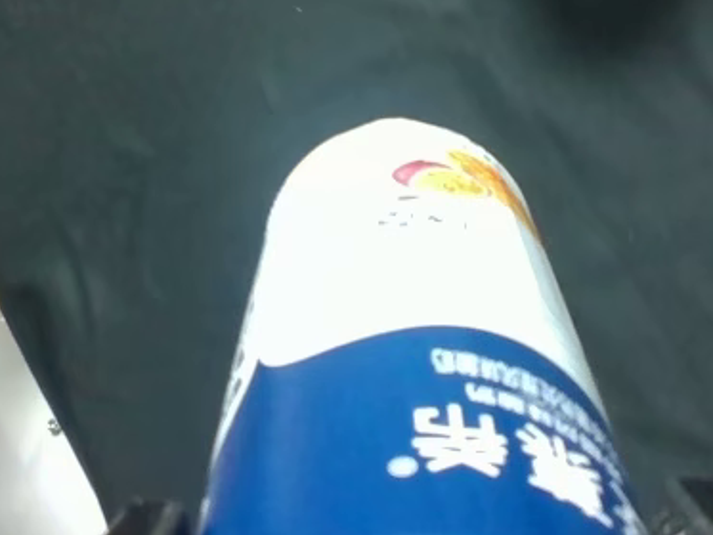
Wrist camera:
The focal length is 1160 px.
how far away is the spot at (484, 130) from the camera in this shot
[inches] 15.3 inches
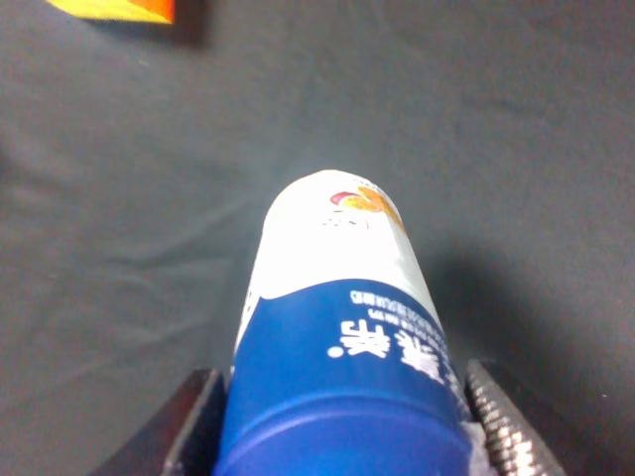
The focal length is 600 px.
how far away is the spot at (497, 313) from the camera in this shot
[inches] 13.0 inches
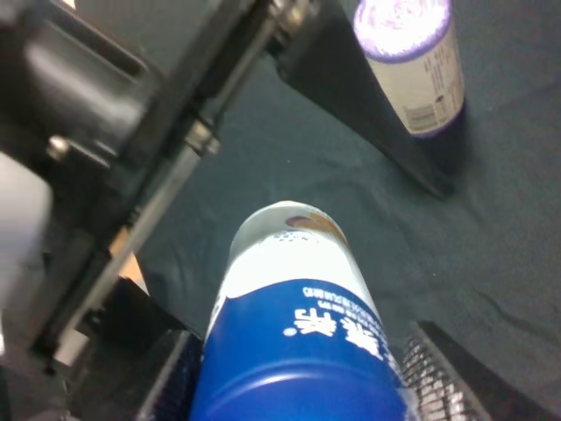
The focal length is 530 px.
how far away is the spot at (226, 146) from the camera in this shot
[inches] 18.1 inches
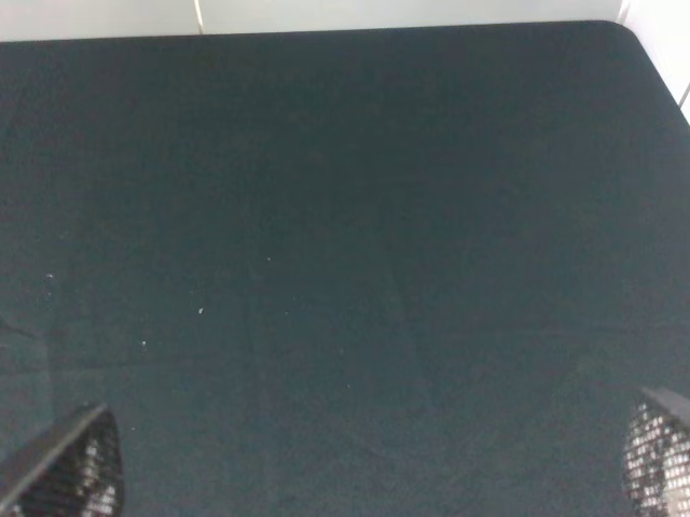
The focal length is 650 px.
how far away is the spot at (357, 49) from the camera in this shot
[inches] 24.7 inches
